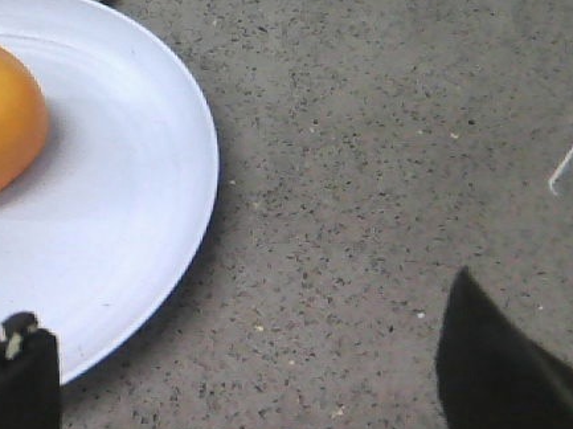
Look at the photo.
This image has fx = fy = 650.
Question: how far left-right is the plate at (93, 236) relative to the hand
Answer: 6.4 cm left

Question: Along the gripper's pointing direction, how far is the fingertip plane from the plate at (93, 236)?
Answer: Around 15.6 cm

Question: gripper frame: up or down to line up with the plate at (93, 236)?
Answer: Down

